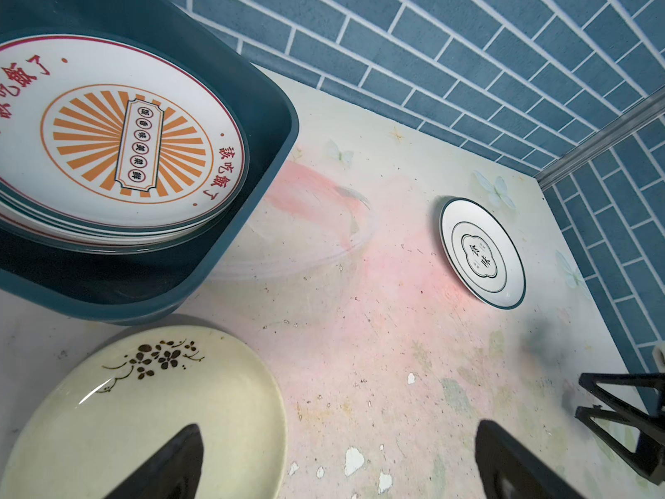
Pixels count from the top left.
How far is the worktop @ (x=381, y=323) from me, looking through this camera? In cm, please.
30.6 cm
